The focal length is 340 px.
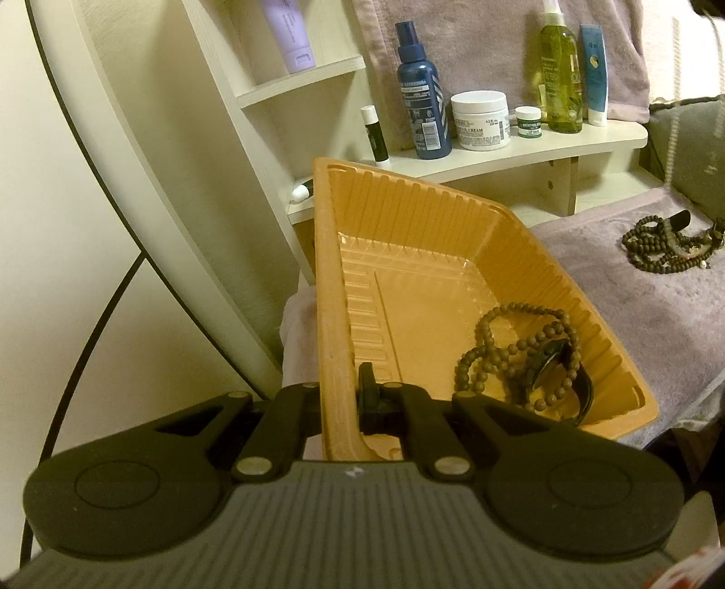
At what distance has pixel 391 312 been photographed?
25.9cm

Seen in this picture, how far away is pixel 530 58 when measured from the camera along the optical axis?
28.7cm

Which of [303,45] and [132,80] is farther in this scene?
[132,80]

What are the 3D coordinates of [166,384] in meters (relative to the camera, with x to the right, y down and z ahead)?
(-0.234, 0.118, 0.362)

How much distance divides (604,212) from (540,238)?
114mm

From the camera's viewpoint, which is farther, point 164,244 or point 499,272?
point 164,244

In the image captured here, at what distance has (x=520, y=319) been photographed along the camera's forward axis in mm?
257

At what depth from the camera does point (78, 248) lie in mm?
267

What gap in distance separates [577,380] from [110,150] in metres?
0.497

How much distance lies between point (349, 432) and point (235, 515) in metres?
0.060

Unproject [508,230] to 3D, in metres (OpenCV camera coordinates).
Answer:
(0.152, -0.059, 0.305)

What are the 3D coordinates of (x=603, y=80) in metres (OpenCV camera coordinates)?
(0.304, -0.255, 0.266)

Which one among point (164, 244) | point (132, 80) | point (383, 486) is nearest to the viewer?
point (383, 486)

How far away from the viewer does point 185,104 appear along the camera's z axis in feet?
1.036

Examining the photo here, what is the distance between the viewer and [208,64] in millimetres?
218

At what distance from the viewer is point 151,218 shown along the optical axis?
1.176 ft

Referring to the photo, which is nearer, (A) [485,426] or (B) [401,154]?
(A) [485,426]

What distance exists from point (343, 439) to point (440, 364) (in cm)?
14.4

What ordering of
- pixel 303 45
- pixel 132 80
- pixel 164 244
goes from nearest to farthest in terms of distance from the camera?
1. pixel 303 45
2. pixel 132 80
3. pixel 164 244

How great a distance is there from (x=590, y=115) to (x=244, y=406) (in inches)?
18.76

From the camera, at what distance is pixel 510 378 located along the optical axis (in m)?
0.205

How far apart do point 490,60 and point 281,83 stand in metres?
0.235

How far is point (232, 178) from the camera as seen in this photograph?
15.36 inches
